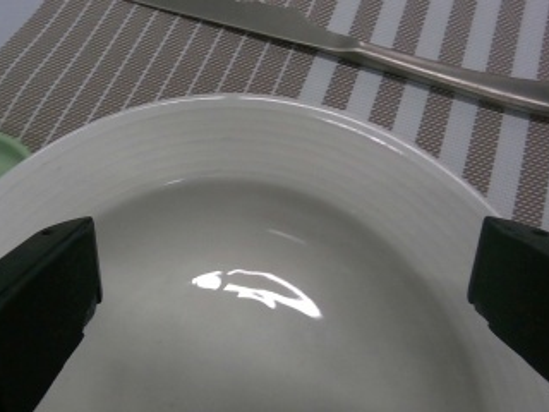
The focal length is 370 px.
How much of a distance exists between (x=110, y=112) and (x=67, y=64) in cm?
3.9

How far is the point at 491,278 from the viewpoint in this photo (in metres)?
0.086

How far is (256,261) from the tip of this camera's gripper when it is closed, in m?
0.031

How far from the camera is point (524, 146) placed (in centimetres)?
17.0

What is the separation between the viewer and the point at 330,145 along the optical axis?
0.429 feet

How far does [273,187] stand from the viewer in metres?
0.132

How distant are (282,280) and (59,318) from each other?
0.269 ft

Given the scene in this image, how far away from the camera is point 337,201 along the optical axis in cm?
12.9

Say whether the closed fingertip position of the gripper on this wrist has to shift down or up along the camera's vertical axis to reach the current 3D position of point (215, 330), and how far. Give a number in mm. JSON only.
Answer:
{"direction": "down", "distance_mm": 38}

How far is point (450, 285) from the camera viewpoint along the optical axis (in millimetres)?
120

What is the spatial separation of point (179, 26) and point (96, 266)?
15.2cm

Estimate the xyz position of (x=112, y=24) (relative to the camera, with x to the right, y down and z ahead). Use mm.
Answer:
(-85, -95, 190)

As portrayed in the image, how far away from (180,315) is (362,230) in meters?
0.070

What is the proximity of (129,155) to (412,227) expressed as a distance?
9.9cm

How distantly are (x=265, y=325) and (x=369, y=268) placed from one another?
0.136ft

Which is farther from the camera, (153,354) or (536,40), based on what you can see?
(536,40)

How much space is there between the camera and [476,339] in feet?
0.379

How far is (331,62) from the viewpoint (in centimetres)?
18.3

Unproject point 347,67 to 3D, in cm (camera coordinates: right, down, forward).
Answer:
(3.5, -6.7, 18.2)

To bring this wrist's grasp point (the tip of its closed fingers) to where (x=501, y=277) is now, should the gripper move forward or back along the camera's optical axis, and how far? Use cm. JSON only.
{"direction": "back", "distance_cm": 2.9}

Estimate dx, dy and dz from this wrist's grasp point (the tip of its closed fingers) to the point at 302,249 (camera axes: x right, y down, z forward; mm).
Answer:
(9, 10, 25)

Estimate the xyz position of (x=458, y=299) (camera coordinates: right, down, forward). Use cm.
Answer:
(5.7, 2.9, 11.9)

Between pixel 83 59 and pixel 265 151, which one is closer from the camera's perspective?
pixel 265 151

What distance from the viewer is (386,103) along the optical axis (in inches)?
6.91
